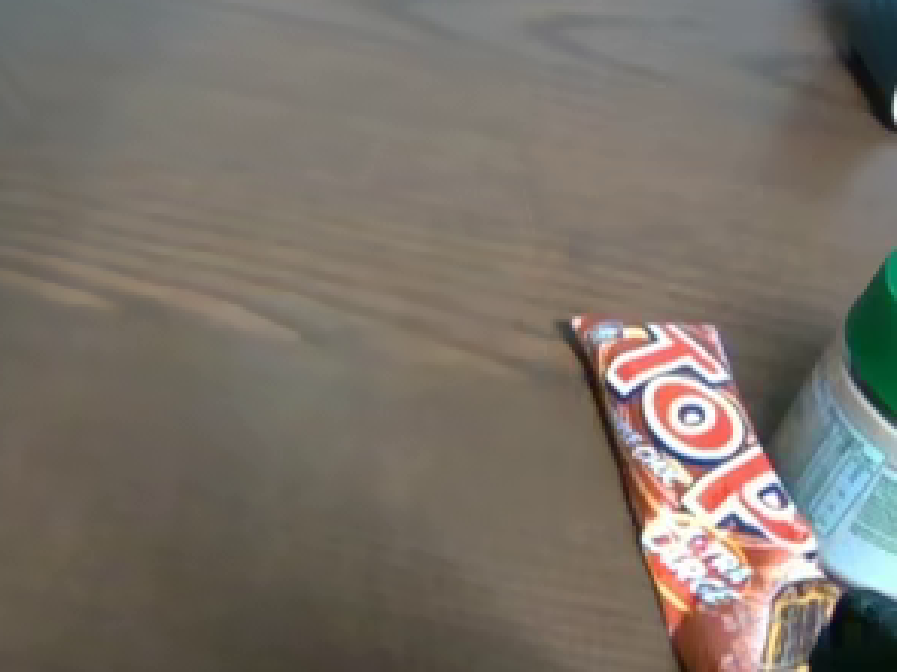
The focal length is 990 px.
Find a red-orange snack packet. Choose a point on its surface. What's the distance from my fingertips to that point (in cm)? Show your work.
Where the fingertips would meet: pixel (320, 646), depth ≈ 9.5 cm
Red-orange snack packet: pixel (746, 597), depth ≈ 24.5 cm
Ahead = object depth - fingertip depth = 24.5 - 9.5 = 15.0 cm
Right of the fingertips ≈ 10.5 cm
Down from the fingertips ≈ 4.1 cm
Total distance = √(ahead² + right² + down²) = √(15.0² + 10.5² + 4.1²) = 18.8 cm
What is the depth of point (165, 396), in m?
0.299
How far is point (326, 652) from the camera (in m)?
0.245
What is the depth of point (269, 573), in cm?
25.9
